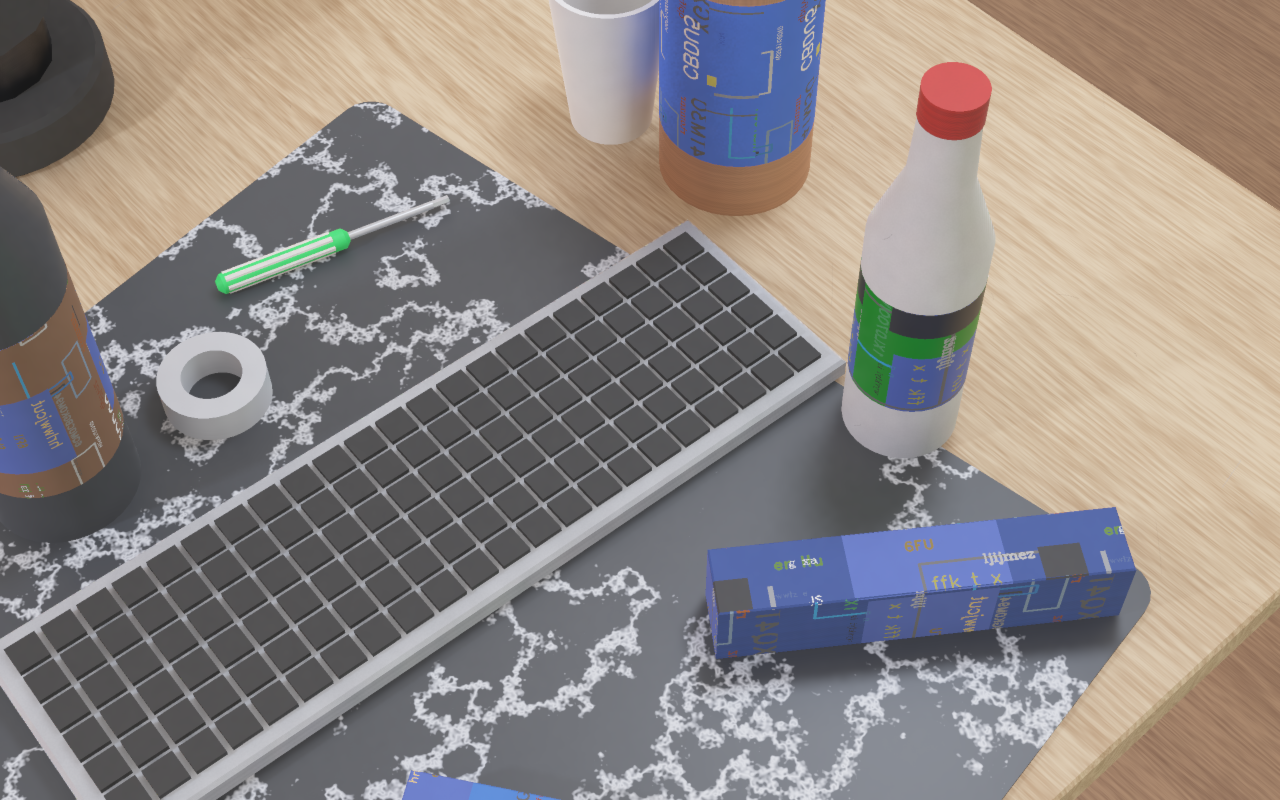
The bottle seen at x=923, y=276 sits 84.5 centimeters from the camera.
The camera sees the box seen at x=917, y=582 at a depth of 86.3 centimeters.
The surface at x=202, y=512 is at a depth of 94.0 centimeters.
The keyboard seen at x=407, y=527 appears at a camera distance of 91.3 centimeters.
